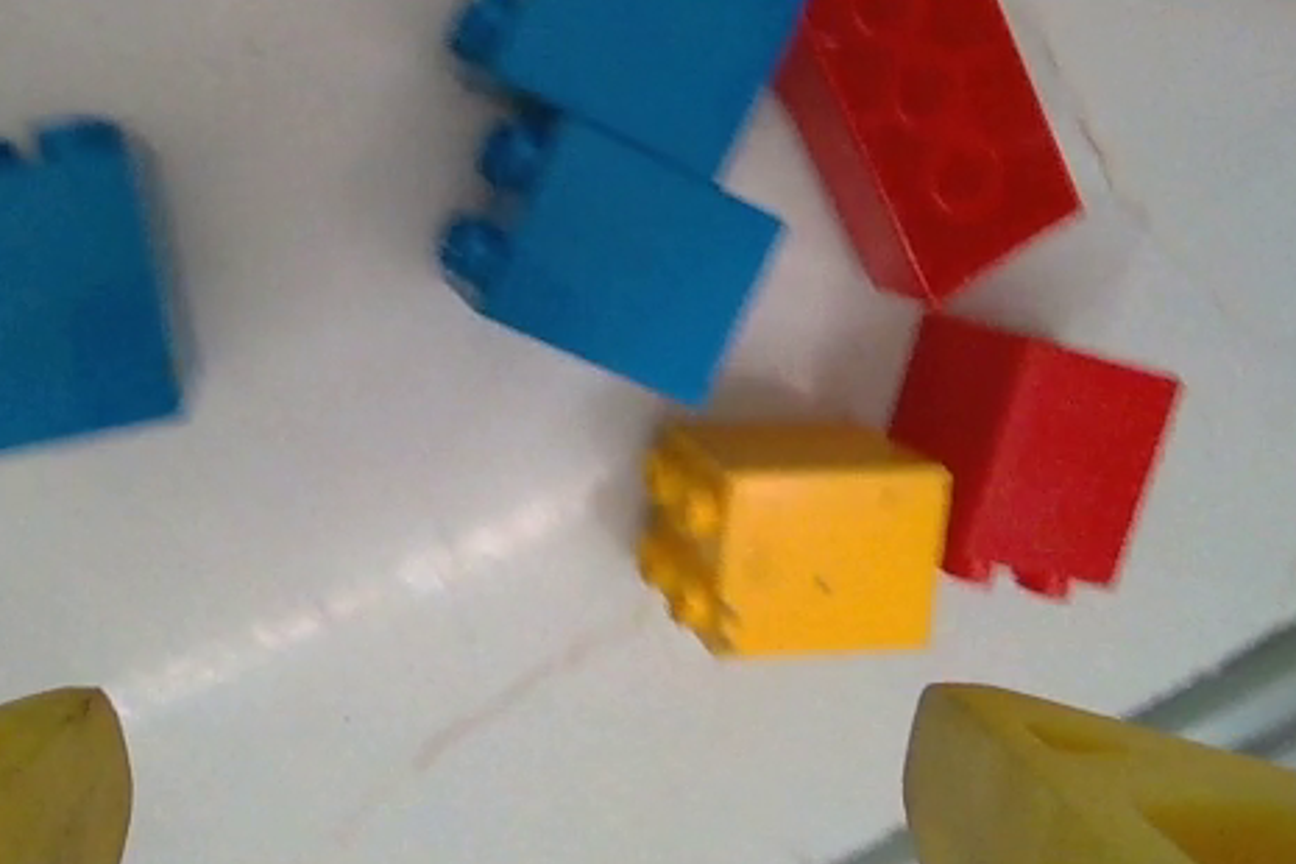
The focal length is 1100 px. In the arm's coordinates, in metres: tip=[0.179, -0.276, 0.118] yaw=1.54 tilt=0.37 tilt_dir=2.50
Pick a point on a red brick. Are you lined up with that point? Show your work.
Red brick: at (1032, 452)
Spot straight below the gripper: (388, 452)
Error right in the picture ≈ 0.103 m
Error up in the picture ≈ 0.001 m
Picture right, in the arm's axes = (cos(yaw), sin(yaw)) = (cos(1.54), sin(1.54)) = (0.031, 1.000)
Picture up, in the arm's axes = (-sin(yaw), cos(yaw)) = (-1.000, 0.031)
Move = error right × picture right + error up × picture up = 0.103 × (0.031, 1.000) + 0.001 × (-1.000, 0.031) = (0.002, 0.103) m
New position = tip + move = (0.179, -0.276) + (0.002, 0.103) = (0.181, -0.173) m
Distance to move = √(0.002² + 0.103²) = 0.103 m
Lined up (within 0.02 m)? 0.103 ≥ 0.02, so no
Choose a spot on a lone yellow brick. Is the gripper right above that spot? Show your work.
Lone yellow brick: at (801, 542)
Spot straight below the gripper: (388, 452)
Error right in the picture ≈ 0.062 m
Error up in the picture ≈ -0.011 m
Picture right, in the arm's axes = (cos(yaw), sin(yaw)) = (cos(1.54), sin(1.54)) = (0.031, 1.000)
Picture up, in the arm's axes = (-sin(yaw), cos(yaw)) = (-1.000, 0.031)
Move = error right × picture right + error up × picture up = 0.062 × (0.031, 1.000) + (-0.011) × (-1.000, 0.031) = (0.013, 0.062) m
New position = tip + move = (0.179, -0.276) + (0.013, 0.062) = (0.192, -0.214) m
Distance to move = √(0.013² + 0.062²) = 0.063 m
Lined up (within 0.02 m)? 0.063 ≥ 0.02, so no
